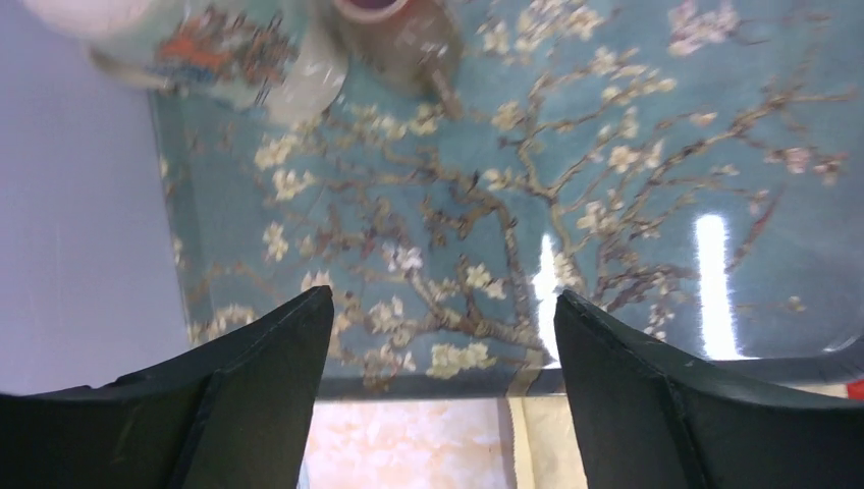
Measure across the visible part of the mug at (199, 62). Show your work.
True span: about 14.6 cm
Edges: (92, 62), (346, 62)
Span in the image = 346 - 92 = 254 px
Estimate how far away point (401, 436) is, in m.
0.311
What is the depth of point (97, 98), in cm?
25.3
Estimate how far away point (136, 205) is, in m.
0.273
